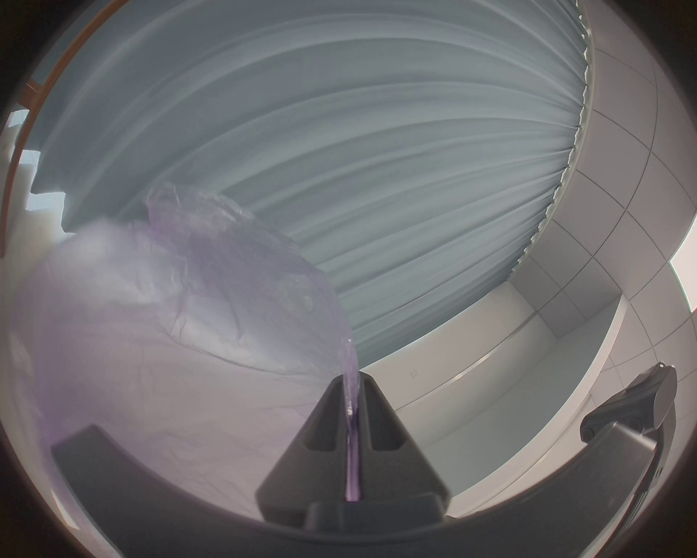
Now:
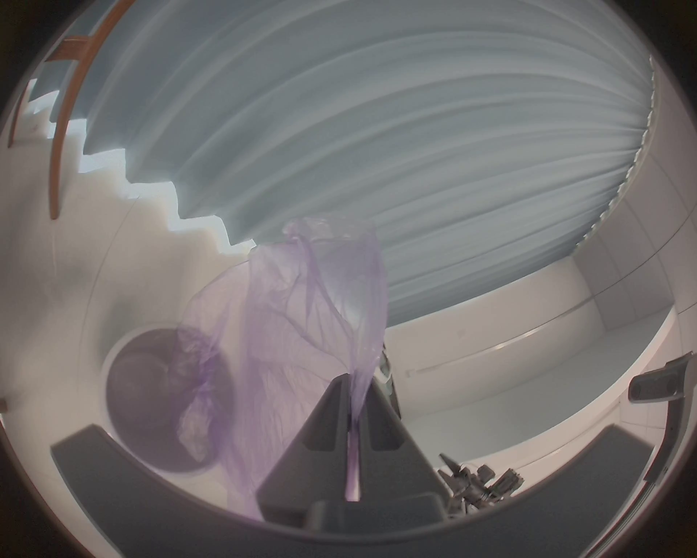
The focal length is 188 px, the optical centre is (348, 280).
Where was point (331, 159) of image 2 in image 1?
[248, 221]
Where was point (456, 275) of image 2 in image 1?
[395, 321]
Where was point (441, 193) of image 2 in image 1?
[364, 248]
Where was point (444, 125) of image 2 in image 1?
[359, 183]
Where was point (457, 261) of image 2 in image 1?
[393, 308]
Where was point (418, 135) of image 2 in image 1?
[333, 194]
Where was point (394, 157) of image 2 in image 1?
[310, 217]
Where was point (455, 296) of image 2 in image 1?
[399, 340]
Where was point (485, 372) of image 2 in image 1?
[444, 408]
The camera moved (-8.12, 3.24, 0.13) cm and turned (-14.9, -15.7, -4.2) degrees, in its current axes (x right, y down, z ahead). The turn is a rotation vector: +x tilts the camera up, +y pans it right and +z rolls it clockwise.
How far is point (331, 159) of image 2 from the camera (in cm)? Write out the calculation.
Same point in image 1: (248, 221)
Lens distortion: too large to triangulate
Depth ~ 45.9 cm
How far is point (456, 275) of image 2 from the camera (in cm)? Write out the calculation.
Same point in image 1: (395, 321)
Lens distortion: too large to triangulate
Depth ~ 115.7 cm
